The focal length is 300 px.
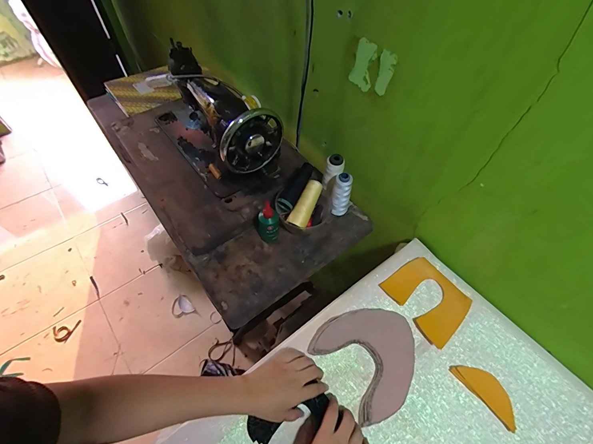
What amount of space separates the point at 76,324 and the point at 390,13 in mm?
1500

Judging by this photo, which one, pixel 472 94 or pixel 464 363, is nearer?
pixel 472 94

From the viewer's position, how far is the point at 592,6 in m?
0.295

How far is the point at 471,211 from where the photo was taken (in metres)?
0.527

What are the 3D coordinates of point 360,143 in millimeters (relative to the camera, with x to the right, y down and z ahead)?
(143, -177, 679)

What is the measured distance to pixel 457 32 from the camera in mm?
410

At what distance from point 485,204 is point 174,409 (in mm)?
544

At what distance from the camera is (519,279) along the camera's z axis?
0.516 meters

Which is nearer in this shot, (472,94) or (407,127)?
(472,94)

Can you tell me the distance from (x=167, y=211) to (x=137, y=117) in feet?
1.189

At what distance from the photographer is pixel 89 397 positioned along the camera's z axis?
1.049 feet

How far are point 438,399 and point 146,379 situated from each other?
445mm

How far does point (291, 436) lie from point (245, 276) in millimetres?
284

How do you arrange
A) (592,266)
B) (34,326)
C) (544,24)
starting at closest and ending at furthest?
(544,24), (592,266), (34,326)

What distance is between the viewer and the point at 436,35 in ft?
1.425

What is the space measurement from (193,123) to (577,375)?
99.2 cm

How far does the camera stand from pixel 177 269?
1.404m

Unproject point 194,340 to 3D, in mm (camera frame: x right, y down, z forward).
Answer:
(-413, 482, 1219)

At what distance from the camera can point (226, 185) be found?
714 millimetres

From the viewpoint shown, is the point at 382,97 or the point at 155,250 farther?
the point at 155,250

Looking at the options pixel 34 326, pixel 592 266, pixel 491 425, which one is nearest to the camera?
pixel 592 266

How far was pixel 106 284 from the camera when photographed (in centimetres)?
135.8

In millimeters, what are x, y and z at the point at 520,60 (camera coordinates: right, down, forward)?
(272, -196, 366)
